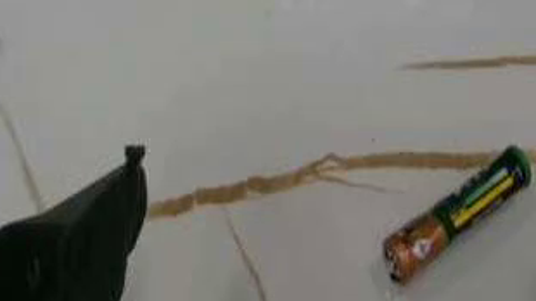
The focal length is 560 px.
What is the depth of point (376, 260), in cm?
14.0
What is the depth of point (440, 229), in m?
0.140
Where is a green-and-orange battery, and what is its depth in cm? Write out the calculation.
Pixel: (453, 215)
Edges: (389, 265), (527, 155)
Size in the image = sqrt((527 - 389)^2 + (265 - 155)^2) = 176 px
Actual size ≈ 4.4 cm
Depth = focal length * actual size / size in the image = 560 * 4.4 / 176 = 14.0 cm
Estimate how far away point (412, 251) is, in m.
0.137
